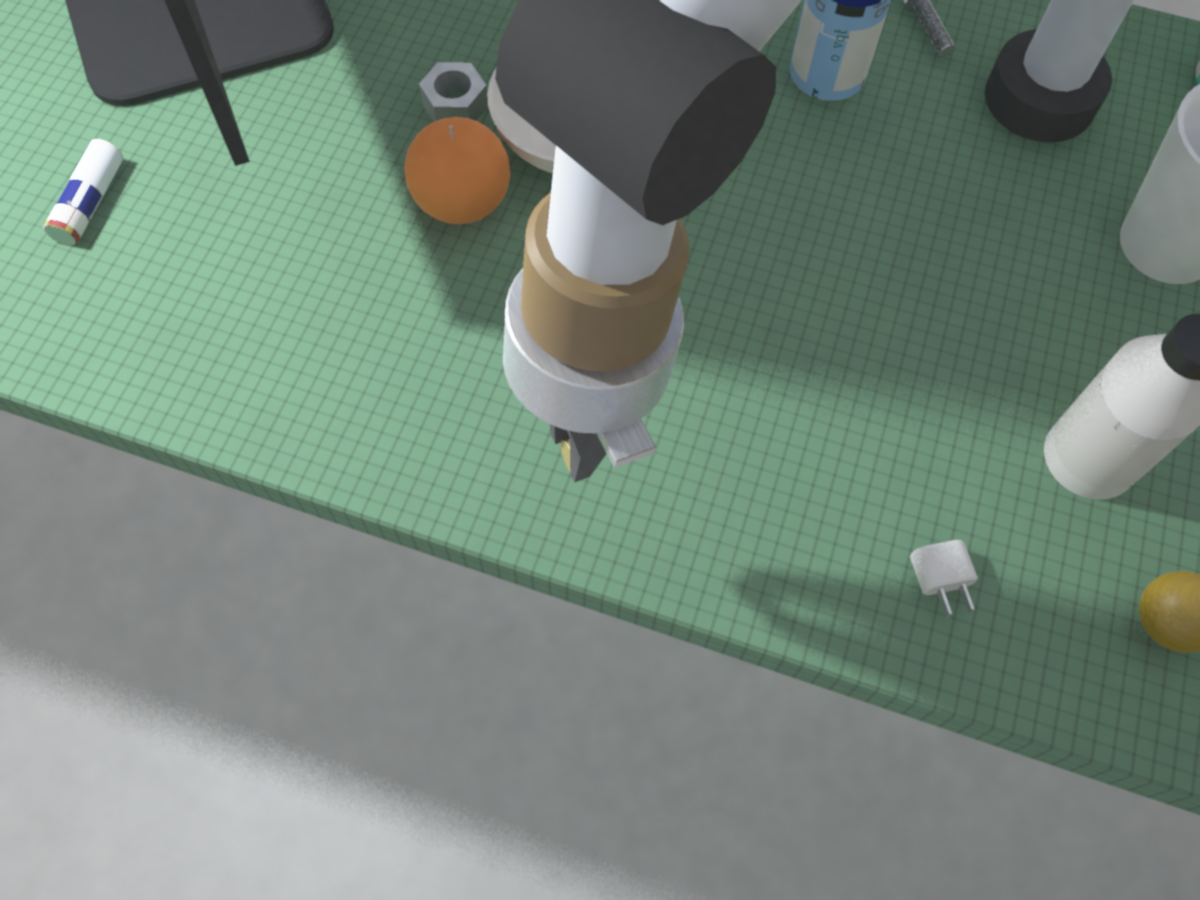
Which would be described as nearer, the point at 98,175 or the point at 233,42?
the point at 98,175

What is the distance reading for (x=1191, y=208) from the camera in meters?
0.64

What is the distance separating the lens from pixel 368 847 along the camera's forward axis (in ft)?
4.35

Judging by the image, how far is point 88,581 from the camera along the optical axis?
146.3cm

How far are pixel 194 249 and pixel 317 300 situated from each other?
0.09m

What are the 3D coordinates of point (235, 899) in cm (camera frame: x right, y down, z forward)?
(-42.7, 52.7, 130.0)

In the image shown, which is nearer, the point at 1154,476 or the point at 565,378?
the point at 565,378

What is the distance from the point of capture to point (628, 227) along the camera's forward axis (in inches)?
14.13

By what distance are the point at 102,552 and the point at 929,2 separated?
4.010 feet

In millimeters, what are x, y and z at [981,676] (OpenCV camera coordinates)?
(204, 121, 592)

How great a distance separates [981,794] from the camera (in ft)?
4.48

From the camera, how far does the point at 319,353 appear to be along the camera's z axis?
0.67 metres

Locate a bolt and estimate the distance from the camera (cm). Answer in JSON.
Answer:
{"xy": [932, 26], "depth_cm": 77.6}

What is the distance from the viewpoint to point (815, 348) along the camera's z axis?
678 mm

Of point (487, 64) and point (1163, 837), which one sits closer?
point (487, 64)

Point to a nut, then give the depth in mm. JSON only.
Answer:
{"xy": [452, 82], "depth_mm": 752}

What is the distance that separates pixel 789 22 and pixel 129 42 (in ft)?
1.51

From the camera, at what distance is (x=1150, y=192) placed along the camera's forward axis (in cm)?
66.4

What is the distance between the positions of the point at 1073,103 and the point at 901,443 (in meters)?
0.27
